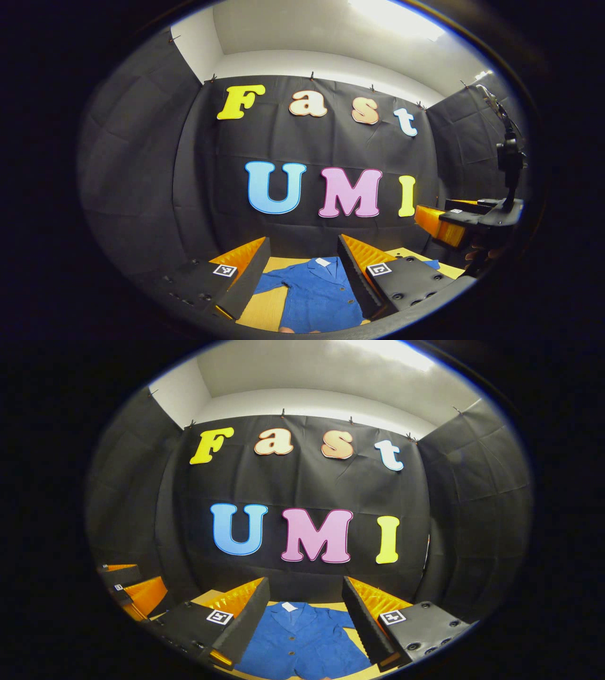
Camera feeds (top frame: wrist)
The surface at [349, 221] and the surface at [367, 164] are 36.1 cm apart.
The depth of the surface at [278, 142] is 76.7 cm.
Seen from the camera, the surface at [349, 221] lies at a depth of 75.0 cm.
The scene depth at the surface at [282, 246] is 72.6 cm.
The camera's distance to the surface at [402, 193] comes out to 73.5 cm.
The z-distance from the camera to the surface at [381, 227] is 72.0 cm.
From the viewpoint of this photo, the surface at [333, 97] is 81.9 cm away.
